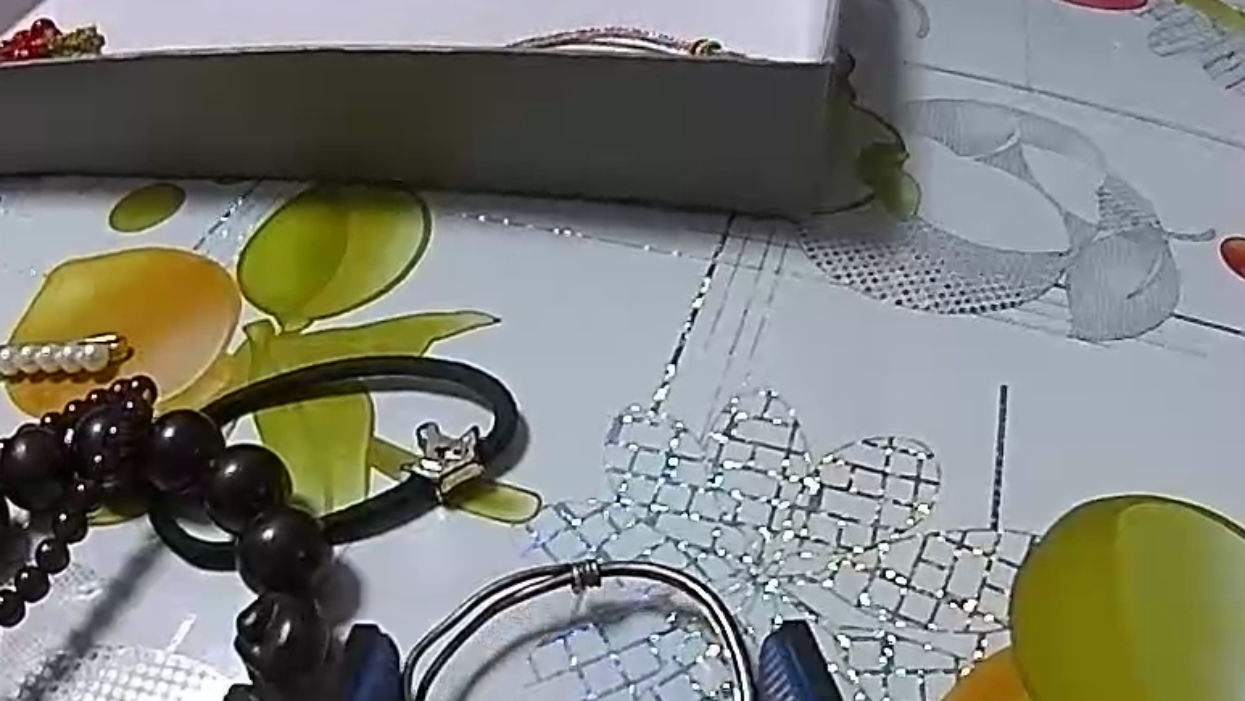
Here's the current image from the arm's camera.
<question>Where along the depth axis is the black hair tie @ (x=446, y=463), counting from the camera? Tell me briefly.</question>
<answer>Approximately 159 mm.</answer>
